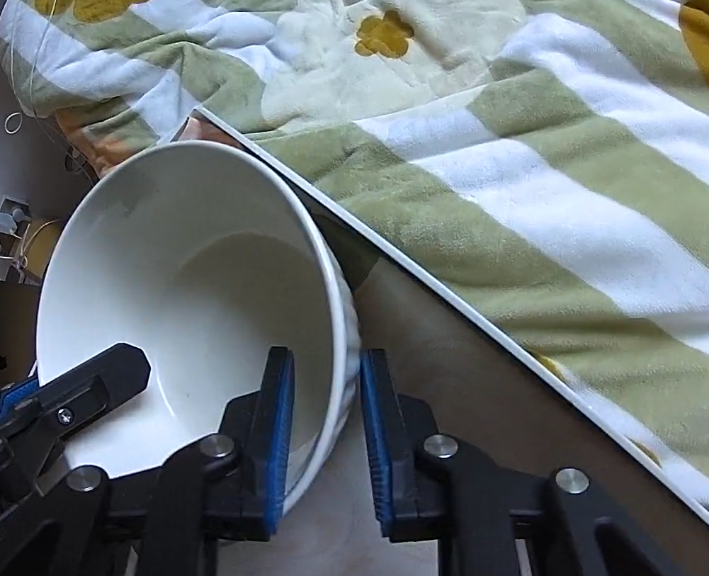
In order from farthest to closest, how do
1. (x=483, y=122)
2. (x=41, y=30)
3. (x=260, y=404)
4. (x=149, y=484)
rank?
(x=41, y=30), (x=483, y=122), (x=260, y=404), (x=149, y=484)

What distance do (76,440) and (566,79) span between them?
399 millimetres

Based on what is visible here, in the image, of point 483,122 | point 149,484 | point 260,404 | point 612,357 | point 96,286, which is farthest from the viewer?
point 483,122

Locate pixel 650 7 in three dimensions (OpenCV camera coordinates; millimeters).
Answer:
(291, -254, 274)

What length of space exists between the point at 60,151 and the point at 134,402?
1.150 metres

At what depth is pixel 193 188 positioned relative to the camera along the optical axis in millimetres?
132

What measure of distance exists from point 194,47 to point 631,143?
1.575ft

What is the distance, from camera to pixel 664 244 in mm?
258

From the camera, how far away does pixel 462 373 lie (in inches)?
4.91

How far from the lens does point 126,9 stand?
1.399ft

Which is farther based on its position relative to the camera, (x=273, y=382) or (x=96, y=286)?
(x=96, y=286)

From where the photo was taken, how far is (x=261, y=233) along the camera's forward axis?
15.3cm

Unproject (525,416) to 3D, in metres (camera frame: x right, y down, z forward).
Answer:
(0.049, 0.037, 0.115)

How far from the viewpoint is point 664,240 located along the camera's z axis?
0.258 m

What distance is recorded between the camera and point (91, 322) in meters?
0.136

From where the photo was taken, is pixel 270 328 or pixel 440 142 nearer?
pixel 270 328

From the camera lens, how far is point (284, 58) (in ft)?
1.398

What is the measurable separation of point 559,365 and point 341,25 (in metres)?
0.388

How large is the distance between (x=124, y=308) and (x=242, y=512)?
107 millimetres

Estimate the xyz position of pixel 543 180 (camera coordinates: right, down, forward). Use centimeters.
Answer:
(14.6, -7.9, 30.3)

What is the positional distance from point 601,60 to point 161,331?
38.5 centimetres

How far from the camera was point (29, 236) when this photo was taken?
786 millimetres
